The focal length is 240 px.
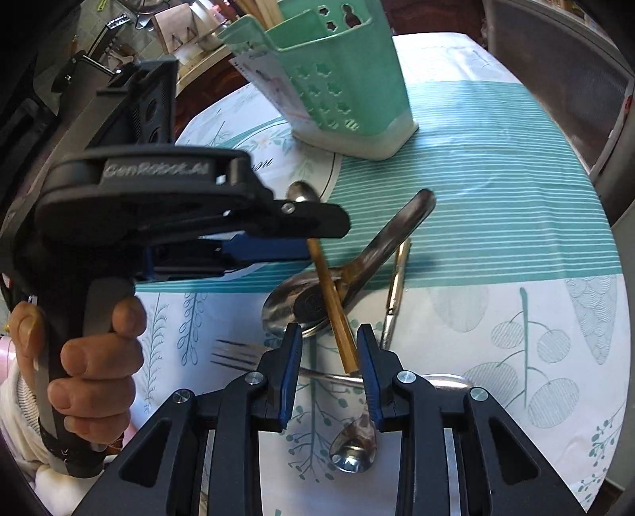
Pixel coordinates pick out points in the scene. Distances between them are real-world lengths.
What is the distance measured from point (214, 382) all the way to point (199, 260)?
0.372 feet

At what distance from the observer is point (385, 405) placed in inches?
2.79

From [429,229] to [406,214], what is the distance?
0.042m

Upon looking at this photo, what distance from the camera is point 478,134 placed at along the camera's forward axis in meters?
0.169

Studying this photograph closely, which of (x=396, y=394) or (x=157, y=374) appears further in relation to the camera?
(x=157, y=374)

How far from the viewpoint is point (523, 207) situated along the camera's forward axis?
0.135m

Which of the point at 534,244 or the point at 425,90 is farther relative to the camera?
the point at 425,90

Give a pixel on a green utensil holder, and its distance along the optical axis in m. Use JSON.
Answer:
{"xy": [349, 79], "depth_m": 0.132}

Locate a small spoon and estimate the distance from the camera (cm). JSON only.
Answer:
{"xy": [353, 449], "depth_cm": 11.3}

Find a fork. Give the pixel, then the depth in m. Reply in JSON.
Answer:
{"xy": [238, 353], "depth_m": 0.186}

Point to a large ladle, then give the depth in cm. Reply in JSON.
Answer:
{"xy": [357, 262], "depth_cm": 14.7}

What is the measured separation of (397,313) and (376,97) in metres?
0.157

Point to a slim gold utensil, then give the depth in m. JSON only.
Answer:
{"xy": [397, 286], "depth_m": 0.151}

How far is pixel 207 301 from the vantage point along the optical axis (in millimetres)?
221

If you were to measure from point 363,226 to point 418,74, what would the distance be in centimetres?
25.0

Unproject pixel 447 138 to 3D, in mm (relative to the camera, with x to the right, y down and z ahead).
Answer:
(110, -121, 180)

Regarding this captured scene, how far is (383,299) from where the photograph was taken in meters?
0.157

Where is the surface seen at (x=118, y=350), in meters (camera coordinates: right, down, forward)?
(-0.101, 0.038, 0.085)

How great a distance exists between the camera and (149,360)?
0.769 ft

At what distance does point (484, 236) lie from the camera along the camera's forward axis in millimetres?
142

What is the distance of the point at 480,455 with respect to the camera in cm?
4.3

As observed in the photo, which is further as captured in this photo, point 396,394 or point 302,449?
point 302,449
